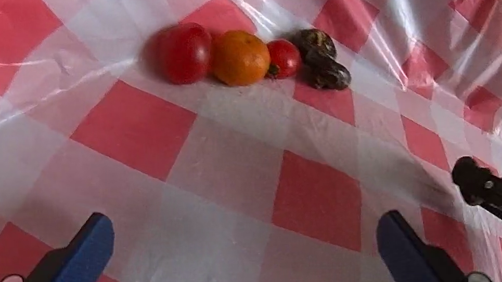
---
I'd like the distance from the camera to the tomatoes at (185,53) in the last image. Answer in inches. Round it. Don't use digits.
Eight inches
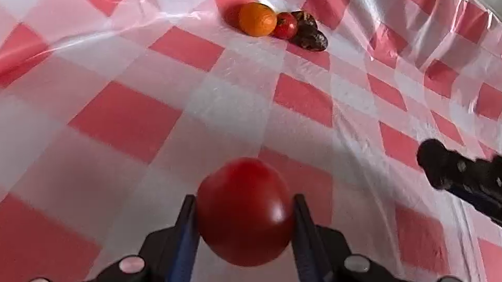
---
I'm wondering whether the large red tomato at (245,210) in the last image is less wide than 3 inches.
Yes
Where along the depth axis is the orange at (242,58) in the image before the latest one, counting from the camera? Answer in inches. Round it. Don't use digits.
Eight inches
